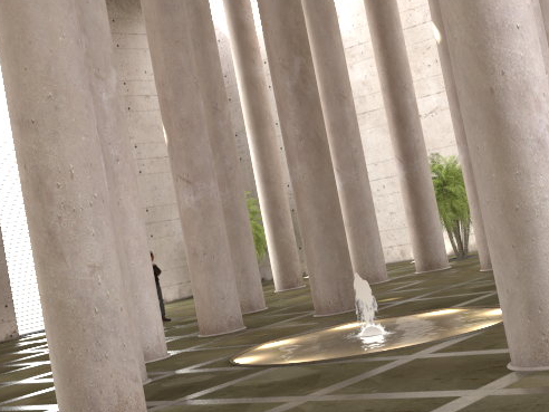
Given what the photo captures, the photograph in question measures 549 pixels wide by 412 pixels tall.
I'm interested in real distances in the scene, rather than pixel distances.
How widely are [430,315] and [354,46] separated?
17559mm

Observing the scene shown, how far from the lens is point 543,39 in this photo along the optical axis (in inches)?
565

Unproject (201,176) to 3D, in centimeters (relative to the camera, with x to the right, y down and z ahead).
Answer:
(-131, -52, 1763)

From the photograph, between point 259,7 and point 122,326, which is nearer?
point 122,326

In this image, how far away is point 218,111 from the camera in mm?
21444

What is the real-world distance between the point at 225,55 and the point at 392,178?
7.89 meters

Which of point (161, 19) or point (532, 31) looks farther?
point (161, 19)

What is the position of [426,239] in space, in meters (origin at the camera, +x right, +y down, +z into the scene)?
(3.64, 0.79, 23.93)

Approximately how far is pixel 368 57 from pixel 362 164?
8037mm

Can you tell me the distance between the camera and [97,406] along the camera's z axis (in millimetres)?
8817

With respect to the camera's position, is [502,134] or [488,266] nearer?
[502,134]

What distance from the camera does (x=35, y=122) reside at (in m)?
8.89

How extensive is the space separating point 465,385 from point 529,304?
906 mm

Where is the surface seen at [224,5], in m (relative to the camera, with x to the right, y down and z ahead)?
(-1.39, -5.61, 27.41)

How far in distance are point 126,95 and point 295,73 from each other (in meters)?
15.6

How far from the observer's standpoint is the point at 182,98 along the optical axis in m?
17.6

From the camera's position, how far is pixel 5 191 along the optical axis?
28.4m

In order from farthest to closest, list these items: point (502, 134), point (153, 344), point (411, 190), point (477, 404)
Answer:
1. point (411, 190)
2. point (153, 344)
3. point (502, 134)
4. point (477, 404)

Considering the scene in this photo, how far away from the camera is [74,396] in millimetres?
8849

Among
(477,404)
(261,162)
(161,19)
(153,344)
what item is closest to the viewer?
(477,404)

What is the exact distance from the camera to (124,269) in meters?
12.6

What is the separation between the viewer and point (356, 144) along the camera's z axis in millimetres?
23392

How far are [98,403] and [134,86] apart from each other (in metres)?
24.5
